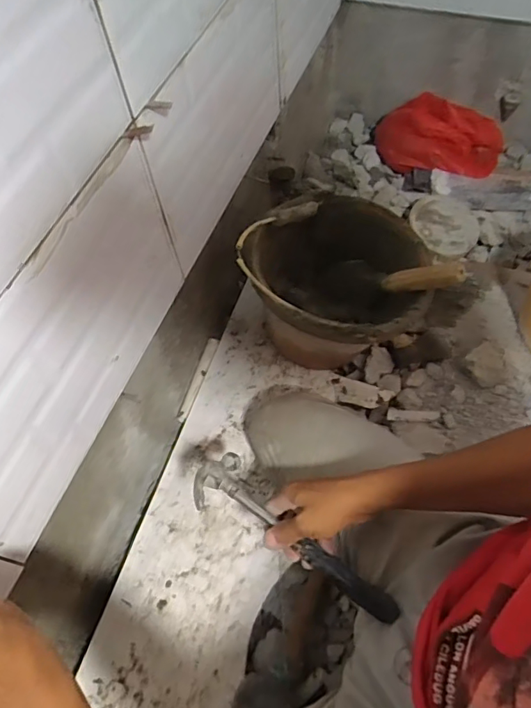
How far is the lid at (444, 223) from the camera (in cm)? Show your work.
Edges: (410, 226), (479, 226)
Physical span across the line of sight ≈ 15.0 cm
Span in the image = 479 − 410 = 69 px
Focal length ≈ 510 px
Depth = focal length × physical span ÷ span in the image = 510 × 15.0 ÷ 69 = 110.9 cm
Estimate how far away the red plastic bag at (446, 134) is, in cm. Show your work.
Edges: (373, 133), (504, 141)
Physical span across the line of sight ≈ 29.7 cm
Span in the image = √((504 − 373)² + (141 − 133)²) = 131 px
Depth = focal length × physical span ÷ span in the image = 510 × 29.7 ÷ 131 = 115.6 cm
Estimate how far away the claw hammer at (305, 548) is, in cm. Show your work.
Edges: (208, 460), (387, 623)
Physical span across the line of sight ≈ 28.3 cm
Span in the image = √((387 − 208)² + (623 − 460)²) = 242 px
Depth = focal length × physical span ÷ span in the image = 510 × 28.3 ÷ 242 = 59.6 cm
